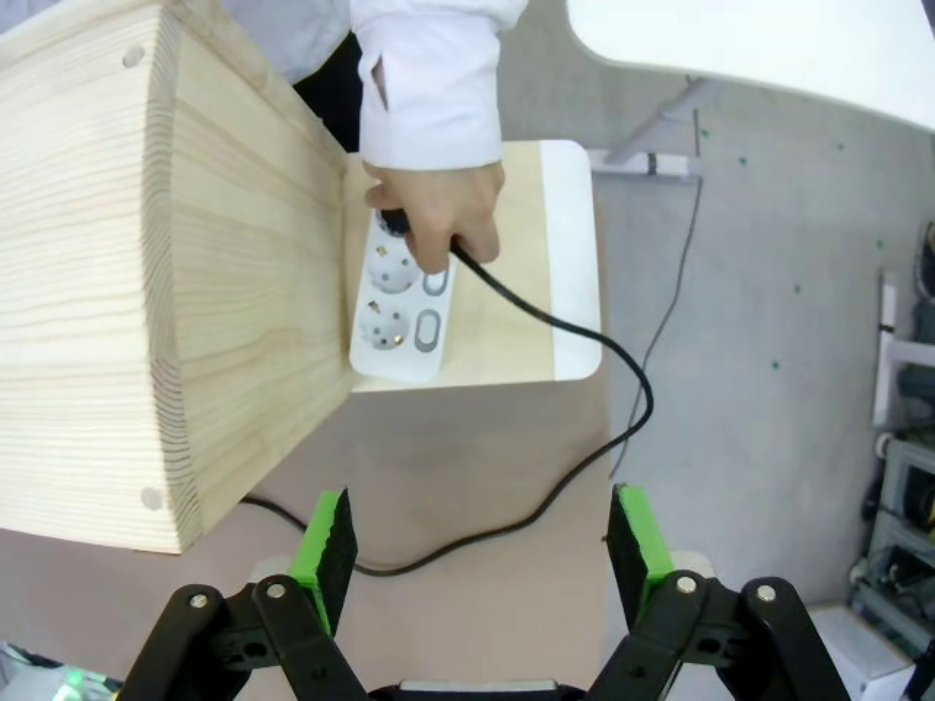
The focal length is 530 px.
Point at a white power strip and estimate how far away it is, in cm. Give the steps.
Position in the image: (403, 303)
Endpoints: (358, 291), (448, 307)
Span in the image = √((448 - 358)² + (307 - 291)²) = 91 px
True span ≈ 6.8 cm
Depth = focal length · true span / span in the image = 530 · 6.8 / 91 = 39.6 cm
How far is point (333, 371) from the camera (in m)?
0.37
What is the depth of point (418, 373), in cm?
39.0
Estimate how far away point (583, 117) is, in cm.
132.2
